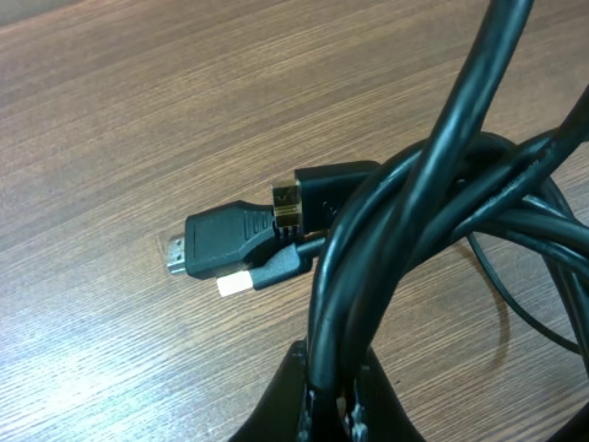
The camera sees the point at x=86, y=319 at a depth of 30.6 centimetres.
Along the camera's viewing axis, the point at x=249, y=195 is 32.6 centimetres out.
Relative to the camera, the point at x=531, y=389 sits at a depth of 25.1 centimetres.
Relative to the camera, the point at x=187, y=404 sits at a depth of 27.6 centimetres.
